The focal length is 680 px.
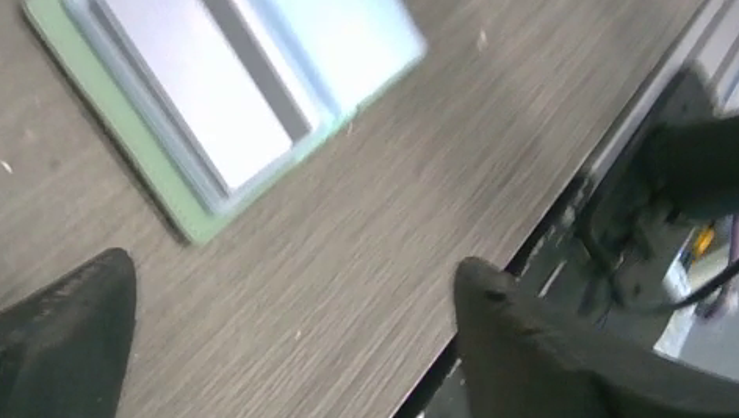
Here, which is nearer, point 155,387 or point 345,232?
point 155,387

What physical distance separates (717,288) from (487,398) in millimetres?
378

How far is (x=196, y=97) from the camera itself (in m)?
0.239

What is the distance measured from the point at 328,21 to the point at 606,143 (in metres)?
0.222

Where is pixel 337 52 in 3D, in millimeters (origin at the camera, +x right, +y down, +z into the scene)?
(-14, -67, 288)

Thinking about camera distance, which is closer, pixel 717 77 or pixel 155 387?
pixel 155 387

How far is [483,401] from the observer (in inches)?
5.03

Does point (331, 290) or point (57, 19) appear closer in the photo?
point (57, 19)

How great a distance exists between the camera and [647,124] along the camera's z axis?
45.2cm

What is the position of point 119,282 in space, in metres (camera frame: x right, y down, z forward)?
(-0.050, 0.015, 0.132)

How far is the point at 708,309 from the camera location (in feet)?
1.535

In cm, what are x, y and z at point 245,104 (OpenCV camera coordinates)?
(-4.7, -4.0, 25.2)

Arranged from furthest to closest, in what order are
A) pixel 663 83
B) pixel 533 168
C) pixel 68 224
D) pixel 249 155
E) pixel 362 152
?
1. pixel 663 83
2. pixel 533 168
3. pixel 362 152
4. pixel 249 155
5. pixel 68 224

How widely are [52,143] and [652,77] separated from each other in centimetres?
40.2

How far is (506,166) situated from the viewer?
0.365 meters

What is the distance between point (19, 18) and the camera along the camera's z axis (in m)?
0.216

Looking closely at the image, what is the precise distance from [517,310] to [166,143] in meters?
0.159

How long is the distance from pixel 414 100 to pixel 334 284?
10.2 centimetres

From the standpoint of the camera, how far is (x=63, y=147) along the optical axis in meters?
0.219

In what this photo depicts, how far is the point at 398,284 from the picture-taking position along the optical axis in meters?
0.305

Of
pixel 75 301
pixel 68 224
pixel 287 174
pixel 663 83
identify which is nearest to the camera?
pixel 75 301

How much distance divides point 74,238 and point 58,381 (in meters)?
0.130

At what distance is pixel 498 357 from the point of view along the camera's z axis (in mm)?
118
